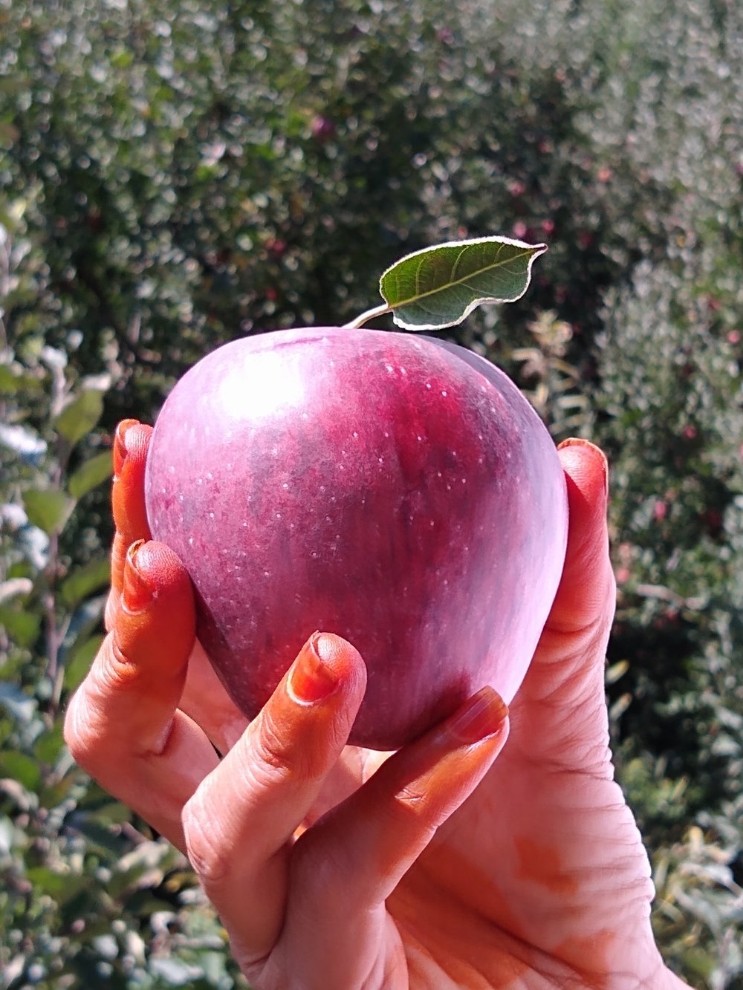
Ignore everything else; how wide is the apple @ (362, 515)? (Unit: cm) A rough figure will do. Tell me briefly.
Somewhere near 8 centimeters.
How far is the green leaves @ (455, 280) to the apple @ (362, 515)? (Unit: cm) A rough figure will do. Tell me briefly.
Around 6 centimeters, point to point.
